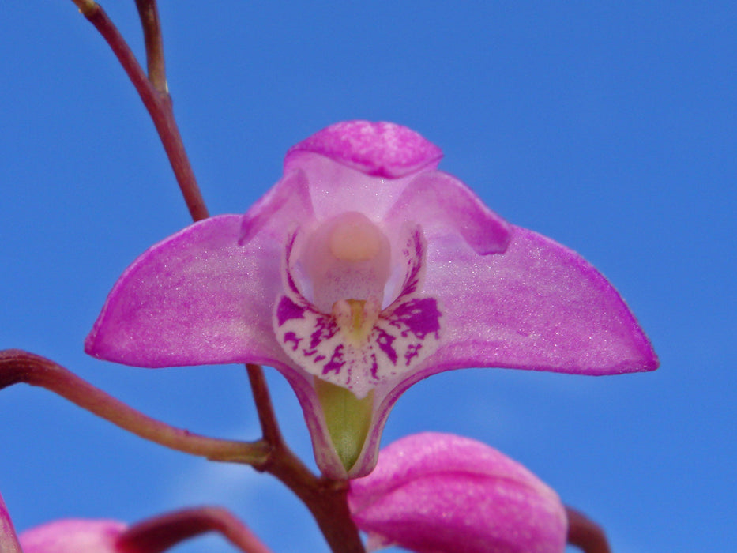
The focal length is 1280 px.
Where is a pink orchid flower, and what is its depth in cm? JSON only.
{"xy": [366, 291], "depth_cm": 5.7}
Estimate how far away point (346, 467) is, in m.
0.053
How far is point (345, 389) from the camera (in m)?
0.054
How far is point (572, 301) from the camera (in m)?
0.056
